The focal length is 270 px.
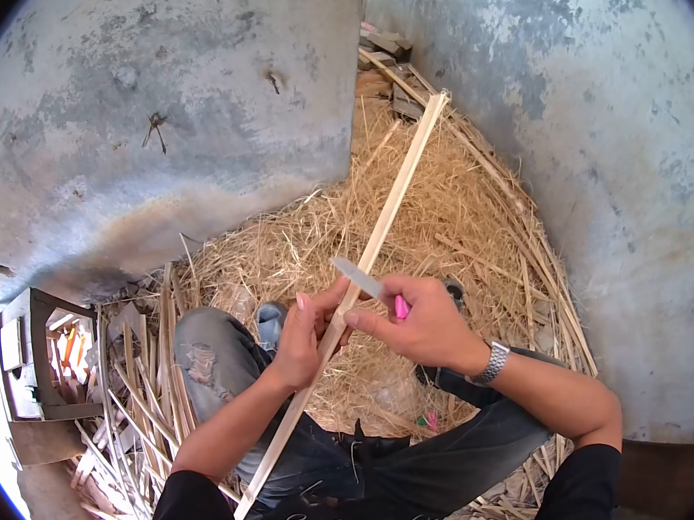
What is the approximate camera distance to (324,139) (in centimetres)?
66.9

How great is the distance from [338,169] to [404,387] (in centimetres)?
69.3

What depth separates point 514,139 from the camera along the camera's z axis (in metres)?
0.866

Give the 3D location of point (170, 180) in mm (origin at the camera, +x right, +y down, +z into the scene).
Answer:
(-429, -191, 540)

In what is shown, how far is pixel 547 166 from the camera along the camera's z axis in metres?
0.765

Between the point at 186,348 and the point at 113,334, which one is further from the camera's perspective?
the point at 113,334

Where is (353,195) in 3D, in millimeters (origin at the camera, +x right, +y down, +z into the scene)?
(19, -198, 825)

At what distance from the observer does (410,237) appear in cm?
84.7

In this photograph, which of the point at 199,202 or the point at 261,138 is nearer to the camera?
the point at 261,138

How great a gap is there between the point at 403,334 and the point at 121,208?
71.3 cm

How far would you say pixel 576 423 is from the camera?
0.186 meters

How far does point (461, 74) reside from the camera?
0.956 metres

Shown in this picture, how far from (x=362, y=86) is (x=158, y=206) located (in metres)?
1.052

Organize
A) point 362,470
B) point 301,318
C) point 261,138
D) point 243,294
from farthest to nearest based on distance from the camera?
point 243,294 → point 261,138 → point 362,470 → point 301,318

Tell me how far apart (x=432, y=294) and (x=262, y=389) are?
21.3cm

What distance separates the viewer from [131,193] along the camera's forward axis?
49.9 centimetres

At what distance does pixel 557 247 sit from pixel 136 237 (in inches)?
58.02

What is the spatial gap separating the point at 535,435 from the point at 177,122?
81.3 centimetres

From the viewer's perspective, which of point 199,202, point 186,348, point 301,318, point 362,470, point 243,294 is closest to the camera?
point 301,318

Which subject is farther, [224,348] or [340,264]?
[224,348]

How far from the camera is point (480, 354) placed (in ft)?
0.787

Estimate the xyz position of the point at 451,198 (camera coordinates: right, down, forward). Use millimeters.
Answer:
(350, -206, 858)

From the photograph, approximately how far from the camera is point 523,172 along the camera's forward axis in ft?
2.922
